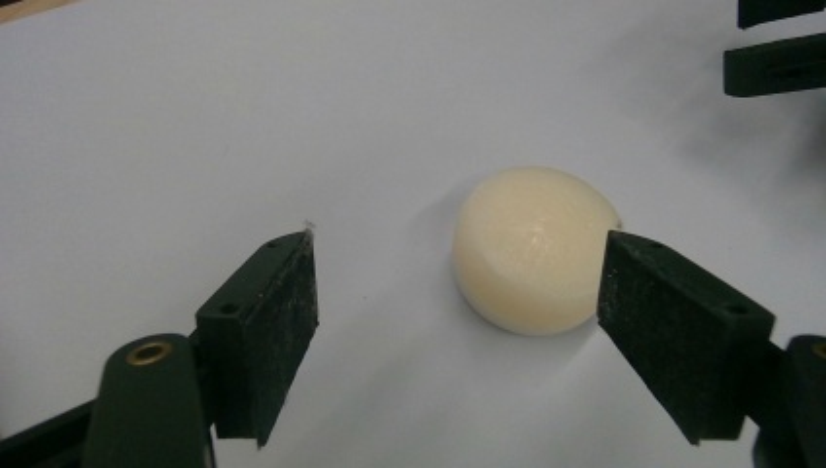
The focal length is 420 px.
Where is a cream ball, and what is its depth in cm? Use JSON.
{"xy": [534, 250], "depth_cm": 14.9}
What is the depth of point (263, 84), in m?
0.251
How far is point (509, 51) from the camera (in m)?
0.280
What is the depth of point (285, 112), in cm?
23.8
